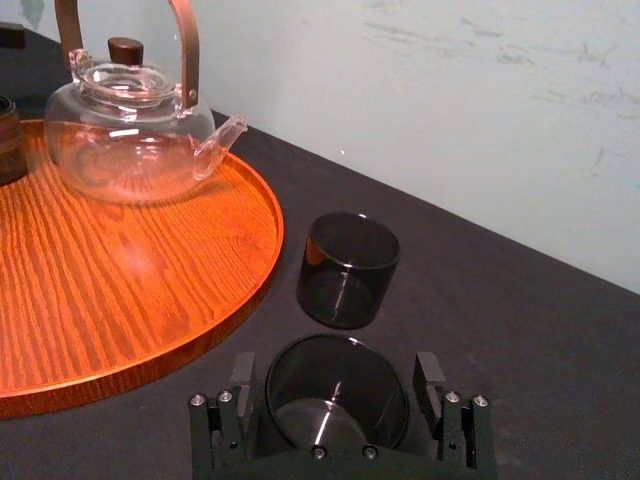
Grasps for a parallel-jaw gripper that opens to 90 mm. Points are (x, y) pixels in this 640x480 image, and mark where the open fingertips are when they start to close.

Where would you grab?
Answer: [[289, 253], [403, 288]]

